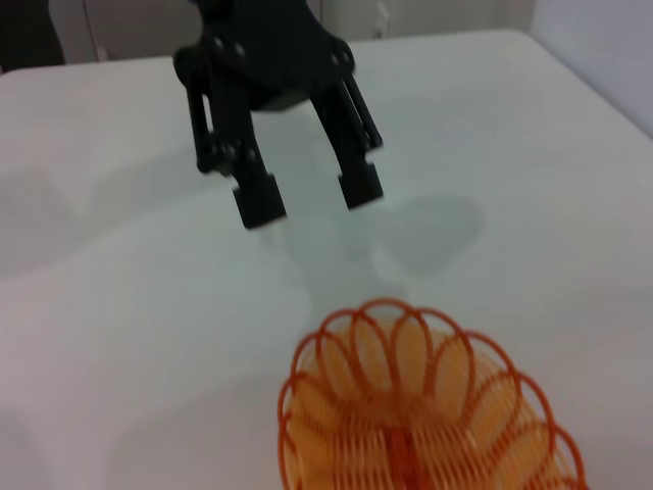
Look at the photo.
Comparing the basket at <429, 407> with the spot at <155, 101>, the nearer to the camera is the basket at <429, 407>.
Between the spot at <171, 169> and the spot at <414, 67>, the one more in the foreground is the spot at <171, 169>.
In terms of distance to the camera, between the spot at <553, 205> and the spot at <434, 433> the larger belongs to the spot at <553, 205>.
